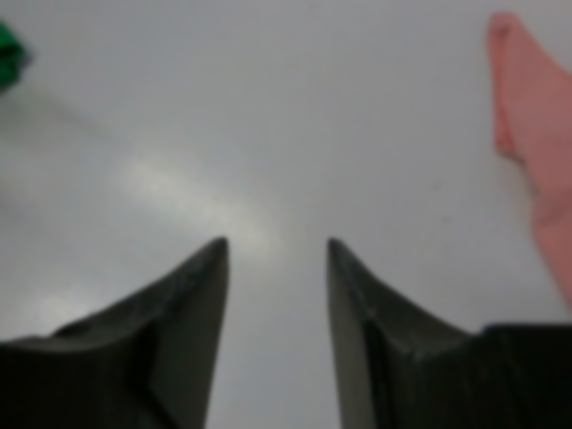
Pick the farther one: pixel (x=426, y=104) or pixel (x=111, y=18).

Pixel (x=111, y=18)

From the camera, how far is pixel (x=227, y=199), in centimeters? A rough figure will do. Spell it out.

Forty-nine centimetres

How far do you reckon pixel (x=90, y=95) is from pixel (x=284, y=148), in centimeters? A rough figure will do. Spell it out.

Twenty-five centimetres

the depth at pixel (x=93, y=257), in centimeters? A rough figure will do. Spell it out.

Forty-nine centimetres

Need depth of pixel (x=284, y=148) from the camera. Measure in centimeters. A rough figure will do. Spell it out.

Fifty centimetres

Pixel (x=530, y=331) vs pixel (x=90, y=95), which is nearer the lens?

Pixel (x=530, y=331)

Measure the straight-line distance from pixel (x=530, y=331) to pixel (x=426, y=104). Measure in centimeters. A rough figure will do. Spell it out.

Fifty-one centimetres

